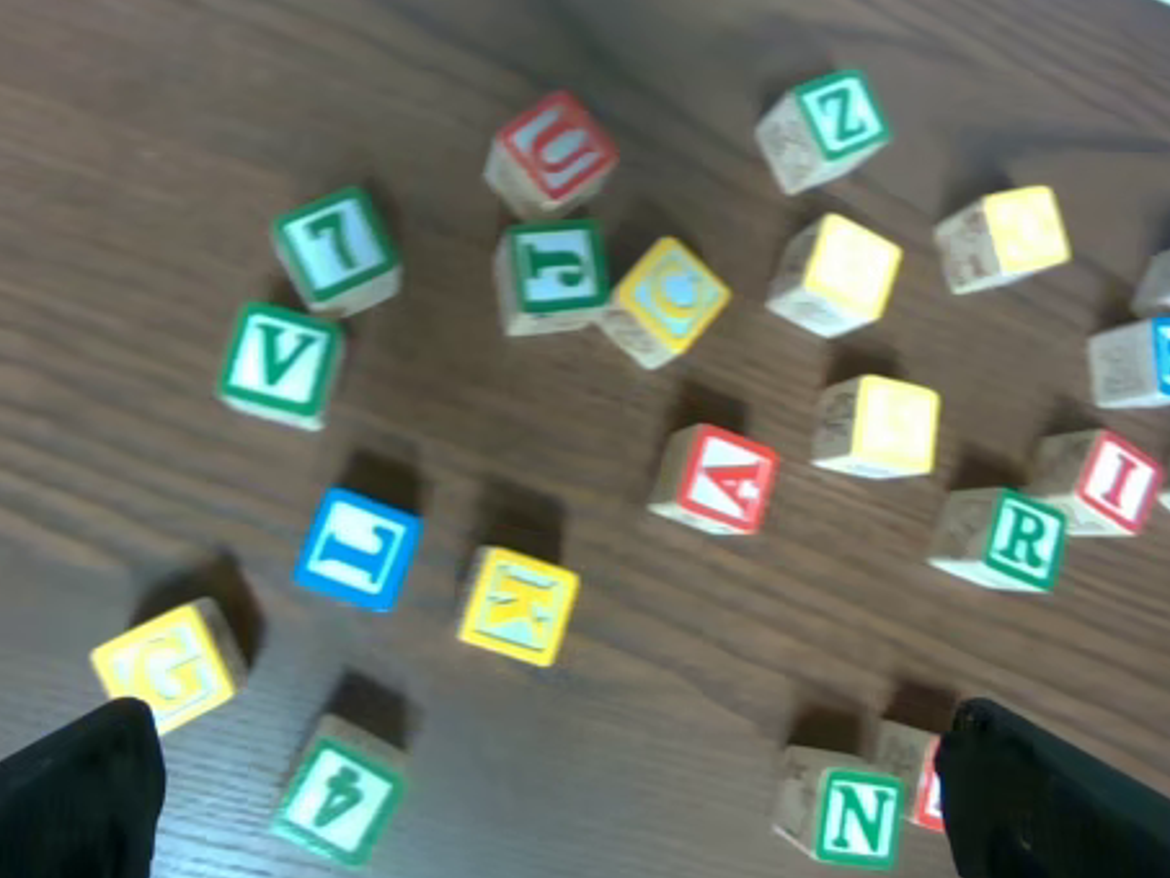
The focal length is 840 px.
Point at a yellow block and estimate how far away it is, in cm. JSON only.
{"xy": [517, 610], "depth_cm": 25.8}
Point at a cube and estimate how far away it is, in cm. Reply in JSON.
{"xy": [822, 130], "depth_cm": 29.6}
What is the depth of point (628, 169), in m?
0.312
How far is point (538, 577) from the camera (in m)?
0.260
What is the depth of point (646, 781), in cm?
29.1
